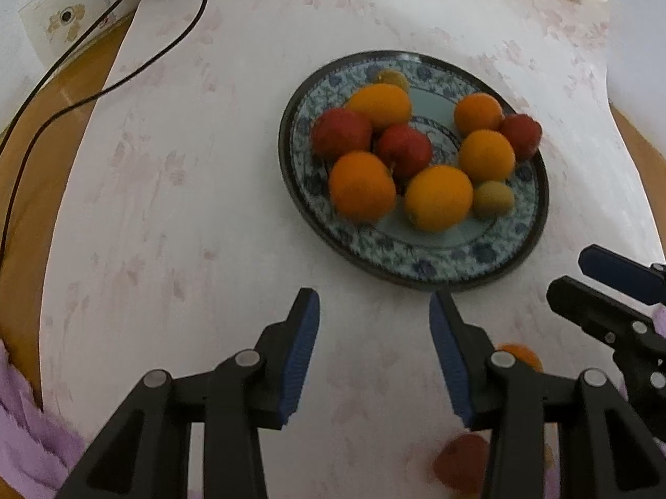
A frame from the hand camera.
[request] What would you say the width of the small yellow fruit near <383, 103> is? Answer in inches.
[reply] roughly 1.3 in
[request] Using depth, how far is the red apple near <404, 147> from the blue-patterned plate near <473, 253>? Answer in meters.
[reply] roughly 0.071 m
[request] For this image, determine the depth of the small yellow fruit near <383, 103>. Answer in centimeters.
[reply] roughly 17.6 cm
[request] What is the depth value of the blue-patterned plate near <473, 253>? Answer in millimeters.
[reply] roughly 174 mm
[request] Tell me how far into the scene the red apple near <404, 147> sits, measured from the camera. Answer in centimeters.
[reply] roughly 16.6 cm
